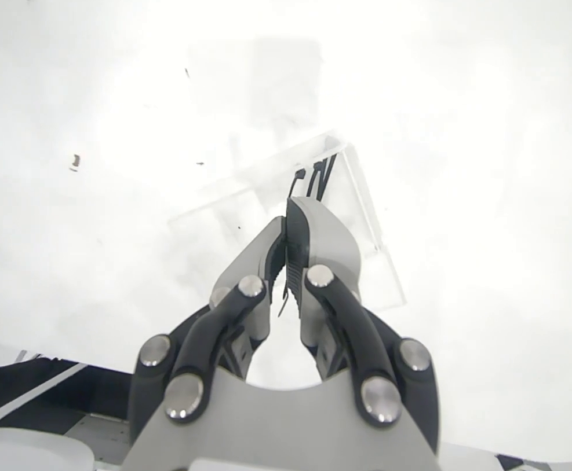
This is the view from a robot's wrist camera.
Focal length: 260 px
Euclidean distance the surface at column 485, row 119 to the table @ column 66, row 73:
21.8 centimetres
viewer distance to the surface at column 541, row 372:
22.2 centimetres
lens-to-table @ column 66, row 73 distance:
12.7 centimetres
